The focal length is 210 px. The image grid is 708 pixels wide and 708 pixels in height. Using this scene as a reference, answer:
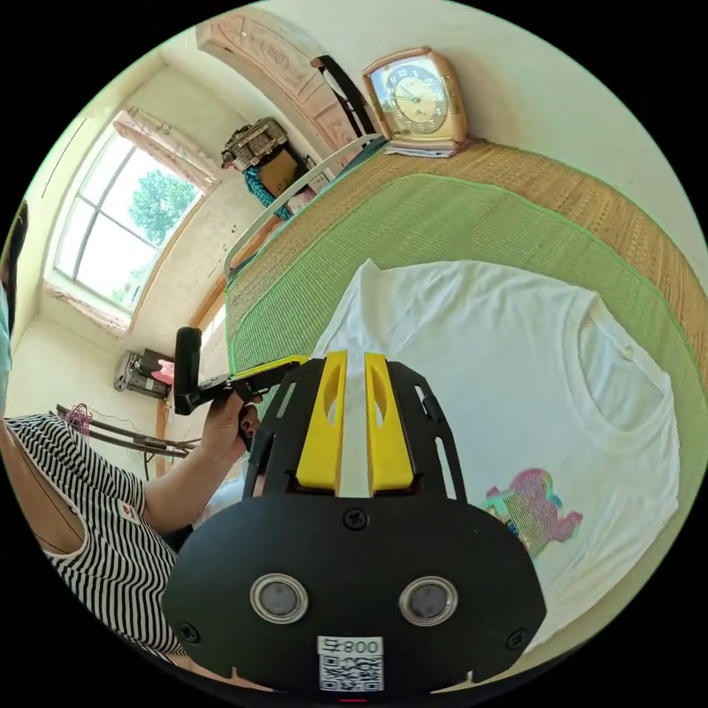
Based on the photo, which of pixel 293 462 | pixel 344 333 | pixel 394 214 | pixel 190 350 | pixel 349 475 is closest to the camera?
pixel 293 462

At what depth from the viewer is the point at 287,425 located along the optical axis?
0.243 ft

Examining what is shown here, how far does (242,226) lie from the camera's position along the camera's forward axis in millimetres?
2126

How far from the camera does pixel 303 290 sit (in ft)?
1.457

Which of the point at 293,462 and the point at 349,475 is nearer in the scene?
the point at 293,462

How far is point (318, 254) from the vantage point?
46.8 centimetres

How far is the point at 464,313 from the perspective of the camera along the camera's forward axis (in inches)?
9.45

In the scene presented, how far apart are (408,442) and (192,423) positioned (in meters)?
2.711

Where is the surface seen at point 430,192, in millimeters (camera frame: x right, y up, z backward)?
(165, 378, -364)

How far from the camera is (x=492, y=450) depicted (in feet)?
0.574

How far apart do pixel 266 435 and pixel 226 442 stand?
8.14 inches

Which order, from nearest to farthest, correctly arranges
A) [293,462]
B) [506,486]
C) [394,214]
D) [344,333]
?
[293,462] < [506,486] < [344,333] < [394,214]

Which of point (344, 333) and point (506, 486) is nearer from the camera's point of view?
point (506, 486)

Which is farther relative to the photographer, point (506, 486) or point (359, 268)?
point (359, 268)

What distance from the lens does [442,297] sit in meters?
0.262

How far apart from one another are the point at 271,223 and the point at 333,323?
8.132ft

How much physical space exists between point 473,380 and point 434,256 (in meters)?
0.212

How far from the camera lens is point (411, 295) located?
0.285 metres

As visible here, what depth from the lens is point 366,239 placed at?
404 millimetres

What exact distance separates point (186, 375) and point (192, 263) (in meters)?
3.089

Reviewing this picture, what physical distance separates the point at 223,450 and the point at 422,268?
37.9 centimetres

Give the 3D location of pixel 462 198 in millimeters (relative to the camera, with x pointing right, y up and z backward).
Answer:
(211, 322, -312)

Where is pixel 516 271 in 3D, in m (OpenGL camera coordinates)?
(0.216, 0.117, -0.217)
